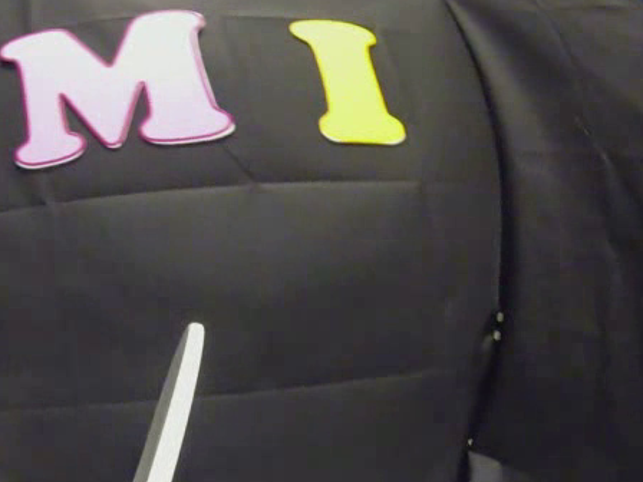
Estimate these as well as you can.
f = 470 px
Of the spot at (477,343) and the spot at (60,48), the one farther from the camera is the spot at (477,343).
The spot at (411,162) appears at a camera distance of 82.8 cm.
The distance from the camera to the spot at (323,215) comes out to 77.2 cm.
Of the spot at (13,317) and the spot at (395,102), the one with the larger depth is the spot at (395,102).
The segment joining the spot at (13,317) and the spot at (411,162) has a length of 74.1 cm.
Measured from the camera, the spot at (376,304) is 80.4 cm away.
A string stretched from the spot at (477,343) to the spot at (60,48) would measure 96.6 cm.
